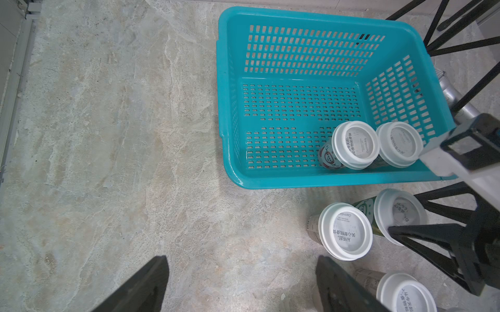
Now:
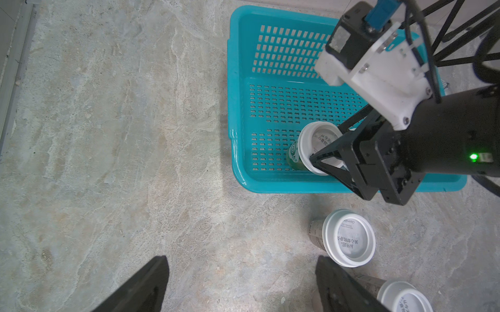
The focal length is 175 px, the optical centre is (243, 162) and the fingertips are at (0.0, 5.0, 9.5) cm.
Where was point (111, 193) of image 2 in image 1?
[110, 197]
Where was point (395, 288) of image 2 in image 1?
[395, 280]
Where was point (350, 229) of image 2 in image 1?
[347, 222]
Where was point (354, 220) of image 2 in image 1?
[350, 213]
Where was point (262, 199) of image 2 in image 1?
[258, 197]
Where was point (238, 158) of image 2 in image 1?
[230, 157]
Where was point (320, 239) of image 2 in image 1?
[317, 233]
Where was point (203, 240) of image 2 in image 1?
[201, 239]
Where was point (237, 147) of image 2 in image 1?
[228, 146]
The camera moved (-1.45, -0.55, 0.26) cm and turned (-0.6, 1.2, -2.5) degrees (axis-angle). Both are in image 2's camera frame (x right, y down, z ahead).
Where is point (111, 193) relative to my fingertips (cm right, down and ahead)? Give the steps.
Same point in image 1: (110, 197)
Lens distortion: small
With the camera's turn undone = (110, 197) rotated by (0.6, -1.2, 2.5) degrees = (103, 190)
Shift in x = 103 - 111 = -8 px, too small to triangulate
Depth: about 26.7 cm
Right of the camera: about -20.2 cm
Down from the camera: about 4.4 cm
From the fingertips = (right, down, depth) - fingertips = (-20.2, 4.4, 26.7) - (0.0, 5.0, 9.5) = (-20.2, -0.6, 17.2) cm
If I closed now, would that point be between the fingertips? no
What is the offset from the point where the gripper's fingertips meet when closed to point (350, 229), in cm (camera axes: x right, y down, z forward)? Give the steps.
Same point in image 1: (347, 222)
Lens distortion: small
With the camera's turn undone = (347, 222) rotated by (0.6, -1.2, 2.5) degrees = (339, 224)
Shift in x = 339 - 350 = -11 px
Pixels from centre = 339 - 243 = 96 px
Depth = (focal length * move right - pixels from centre * move ahead) / shift = (175 * (-1.45) - 96 * 0.26) / (-11) = (-253.75 - 24.96) / (-11) = -278.71 / (-11) = 25.3 cm
Right of the camera: about 15.5 cm
Down from the camera: about 9.1 cm
From the fingertips = (right, down, depth) - fingertips = (15.5, 9.1, 25.3) - (0.0, 5.0, 9.5) = (15.5, 4.1, 15.8) cm
If I closed now, would that point be between the fingertips? no
